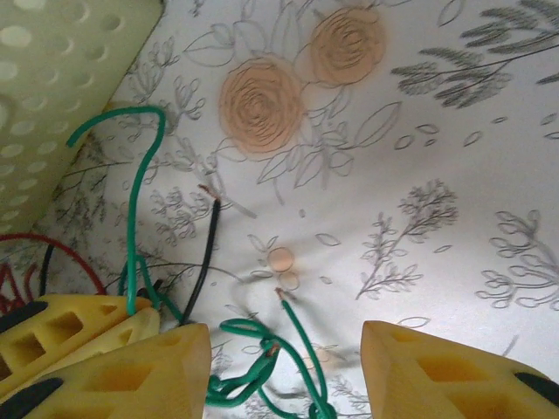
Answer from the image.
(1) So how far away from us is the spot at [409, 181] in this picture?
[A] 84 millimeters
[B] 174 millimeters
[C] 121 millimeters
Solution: [C] 121 millimeters
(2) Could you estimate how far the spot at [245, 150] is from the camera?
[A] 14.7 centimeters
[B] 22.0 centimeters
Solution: [A] 14.7 centimeters
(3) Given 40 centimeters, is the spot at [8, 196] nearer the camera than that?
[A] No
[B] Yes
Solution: [B] Yes
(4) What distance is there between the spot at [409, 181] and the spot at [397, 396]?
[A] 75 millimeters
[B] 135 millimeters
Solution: [A] 75 millimeters
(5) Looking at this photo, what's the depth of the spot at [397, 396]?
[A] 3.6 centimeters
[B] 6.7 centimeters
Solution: [B] 6.7 centimeters
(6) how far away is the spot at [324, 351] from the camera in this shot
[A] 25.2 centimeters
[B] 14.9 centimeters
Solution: [B] 14.9 centimeters
